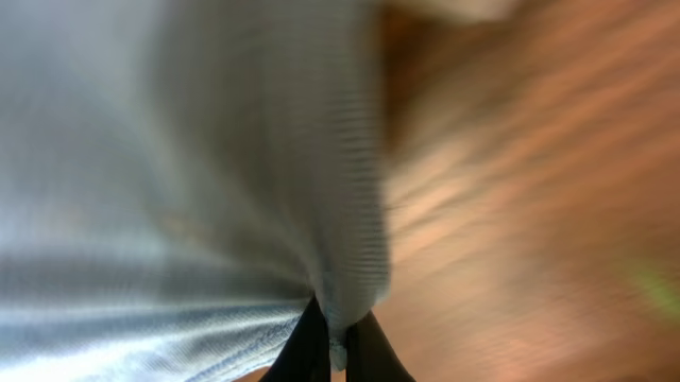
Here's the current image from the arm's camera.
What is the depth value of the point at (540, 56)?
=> Roughly 2.7 in from the viewpoint.
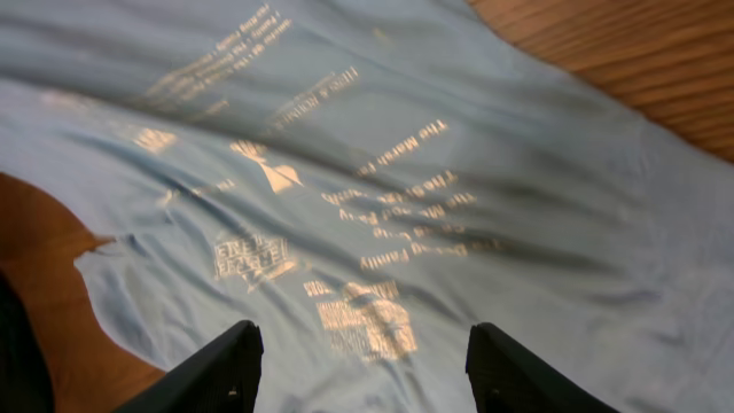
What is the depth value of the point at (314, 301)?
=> Roughly 12.2 in from the viewpoint.
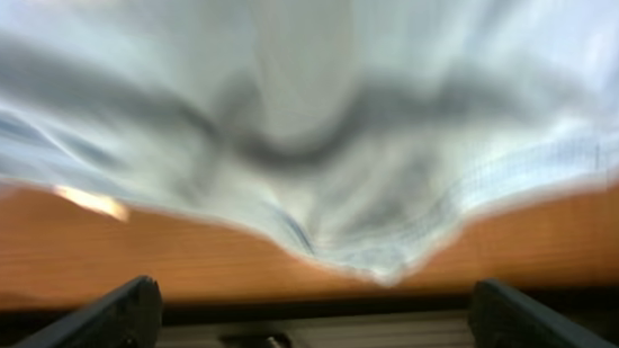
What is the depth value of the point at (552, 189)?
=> Roughly 7.1 in from the viewpoint.
